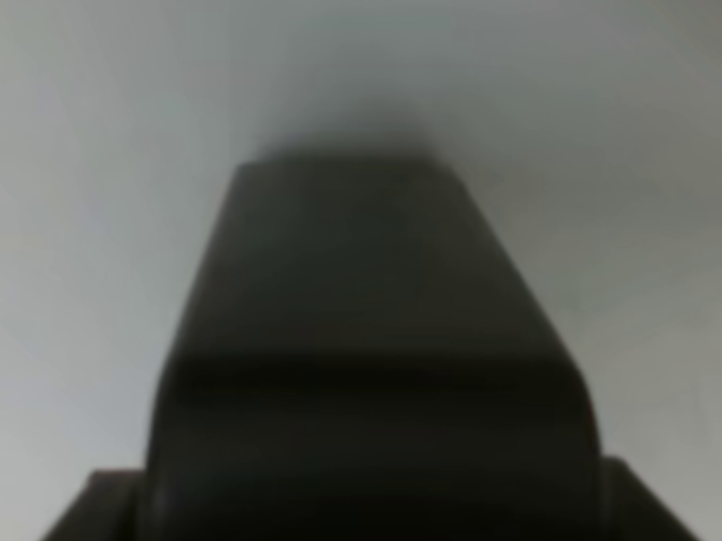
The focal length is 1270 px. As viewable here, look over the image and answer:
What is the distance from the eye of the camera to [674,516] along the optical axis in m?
0.107

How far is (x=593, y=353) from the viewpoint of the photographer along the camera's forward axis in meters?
0.201

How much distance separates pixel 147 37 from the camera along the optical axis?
18.4cm

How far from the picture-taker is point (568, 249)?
7.73 inches

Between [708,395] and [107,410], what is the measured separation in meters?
0.093

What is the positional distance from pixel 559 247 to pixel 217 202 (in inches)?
2.06

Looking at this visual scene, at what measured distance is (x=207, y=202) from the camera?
0.190m

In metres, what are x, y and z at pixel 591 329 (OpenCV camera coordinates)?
(0.035, 0.009, 0.200)

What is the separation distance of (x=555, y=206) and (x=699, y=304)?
2.8cm

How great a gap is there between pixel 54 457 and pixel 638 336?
0.301 ft

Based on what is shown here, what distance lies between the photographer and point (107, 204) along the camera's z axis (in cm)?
18.9

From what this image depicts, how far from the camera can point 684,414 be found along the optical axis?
20.4 centimetres

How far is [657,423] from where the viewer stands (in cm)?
20.4

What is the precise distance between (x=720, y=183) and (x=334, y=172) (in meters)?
0.060

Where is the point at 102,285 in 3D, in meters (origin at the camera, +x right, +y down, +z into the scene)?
(-0.039, 0.002, 0.192)

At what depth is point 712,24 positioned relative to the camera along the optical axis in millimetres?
190

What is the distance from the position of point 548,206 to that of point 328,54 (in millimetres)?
41

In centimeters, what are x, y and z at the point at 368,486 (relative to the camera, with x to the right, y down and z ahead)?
(0.1, 1.6, 9.7)
